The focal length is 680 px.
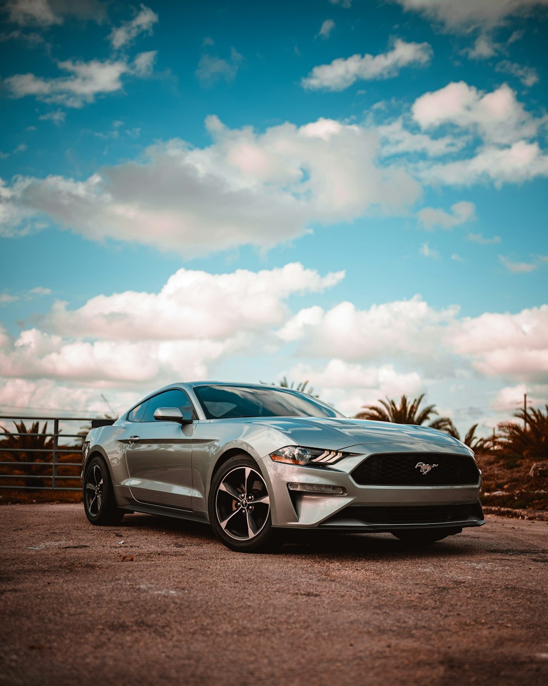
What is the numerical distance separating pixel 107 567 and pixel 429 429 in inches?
117

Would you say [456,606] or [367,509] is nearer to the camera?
[456,606]

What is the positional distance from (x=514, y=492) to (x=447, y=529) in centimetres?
613

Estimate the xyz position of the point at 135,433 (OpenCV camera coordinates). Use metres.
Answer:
(-1.41, 0.92, 6.96)

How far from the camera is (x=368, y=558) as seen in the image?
203 inches

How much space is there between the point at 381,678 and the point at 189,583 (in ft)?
5.87

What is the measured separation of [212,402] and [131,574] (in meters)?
2.32

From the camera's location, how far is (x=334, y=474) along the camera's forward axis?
490 cm

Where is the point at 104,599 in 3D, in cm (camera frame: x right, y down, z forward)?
(-88, 133, 355)

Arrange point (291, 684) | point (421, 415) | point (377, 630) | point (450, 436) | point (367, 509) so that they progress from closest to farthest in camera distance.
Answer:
point (291, 684)
point (377, 630)
point (367, 509)
point (450, 436)
point (421, 415)

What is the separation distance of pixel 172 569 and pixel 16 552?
143 centimetres

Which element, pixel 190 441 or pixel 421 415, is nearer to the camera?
pixel 190 441

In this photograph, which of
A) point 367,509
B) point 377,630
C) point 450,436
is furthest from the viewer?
point 450,436

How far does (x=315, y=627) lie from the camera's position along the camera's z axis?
3090 mm

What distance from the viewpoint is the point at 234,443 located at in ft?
17.9

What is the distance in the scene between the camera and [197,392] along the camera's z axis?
21.5 ft

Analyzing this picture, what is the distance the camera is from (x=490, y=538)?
658 centimetres

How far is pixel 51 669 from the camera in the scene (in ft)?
8.20

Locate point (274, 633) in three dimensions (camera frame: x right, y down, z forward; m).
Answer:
(0.00, 1.26, 2.97)

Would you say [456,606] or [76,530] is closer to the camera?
[456,606]

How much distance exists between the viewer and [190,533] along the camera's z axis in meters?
6.52

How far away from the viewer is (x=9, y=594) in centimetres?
364

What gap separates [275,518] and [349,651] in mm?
2254
